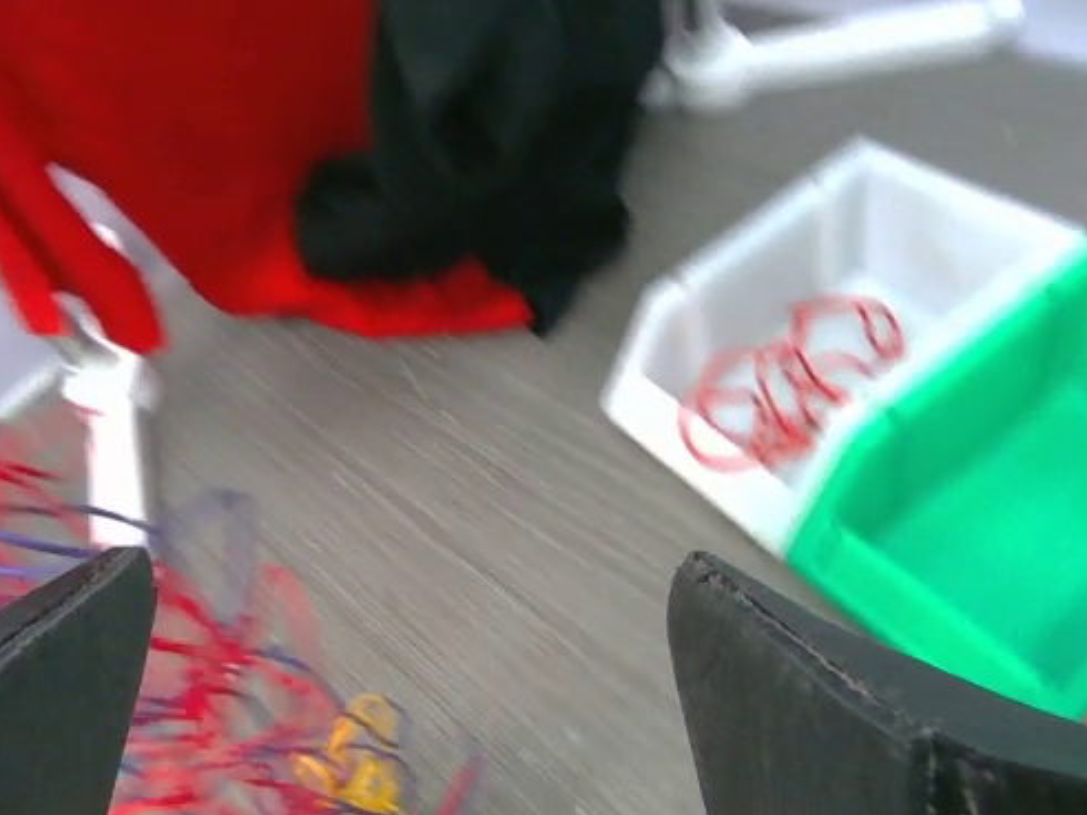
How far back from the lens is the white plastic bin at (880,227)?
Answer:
Roughly 0.489 m.
